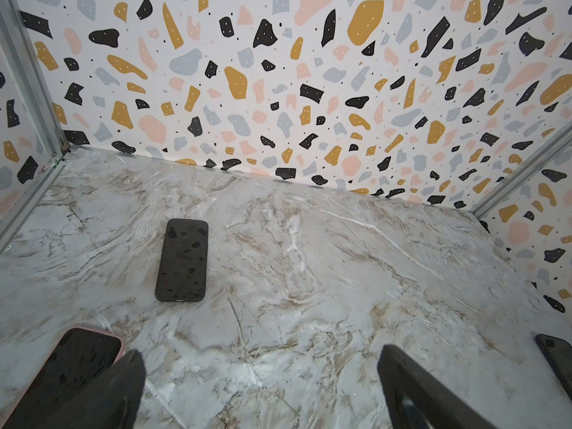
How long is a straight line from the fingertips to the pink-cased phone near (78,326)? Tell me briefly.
Right now, the pink-cased phone near (78,326) is 0.330 m from the gripper tips.

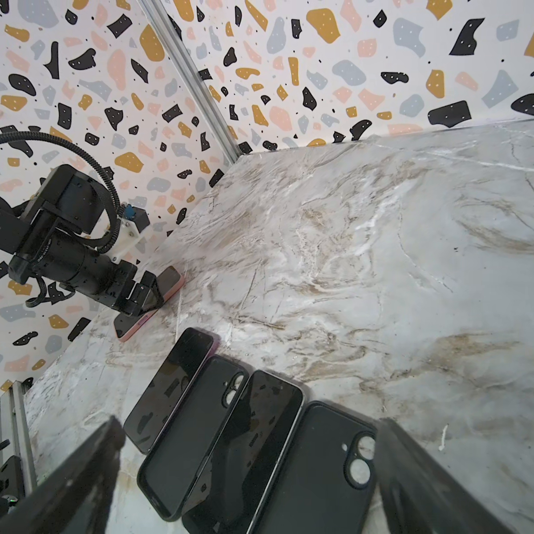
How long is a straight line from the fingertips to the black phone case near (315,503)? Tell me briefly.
Right now, the black phone case near (315,503) is 0.197 m from the gripper tips.

